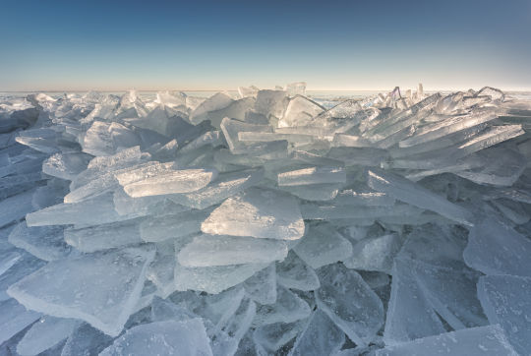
[request] Out of the point at (82, 207) and the white ice chunk at (83, 290), which is closer in?
[reply] the white ice chunk at (83, 290)
[request] Please tell me the depth of the point at (199, 184) as seen from the camera. [m]
[reply] 1.39 m
[request] What's the camera depth reading for the point at (110, 163)? [m]
[reply] 1.80 m
[request] What's the length of the vector from the point at (427, 236) to the white ice chunk at (83, 290)? [m]
[reply] 1.44 m
